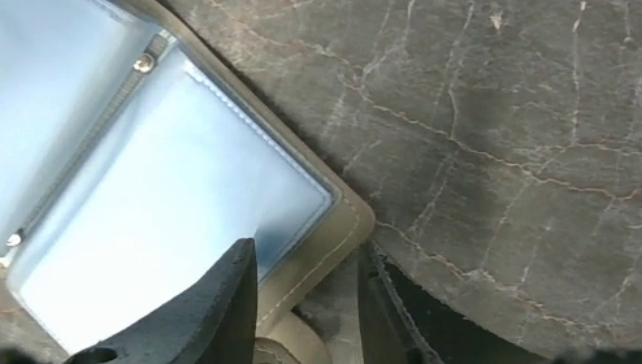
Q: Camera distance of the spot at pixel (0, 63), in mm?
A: Approx. 136 mm
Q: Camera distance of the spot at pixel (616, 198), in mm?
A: Approx. 145 mm
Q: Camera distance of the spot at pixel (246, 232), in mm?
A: Approx. 153 mm
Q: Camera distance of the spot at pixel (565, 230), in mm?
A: Approx. 149 mm
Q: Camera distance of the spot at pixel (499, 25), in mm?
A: Approx. 142 mm
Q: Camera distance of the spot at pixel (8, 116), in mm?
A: Approx. 142 mm
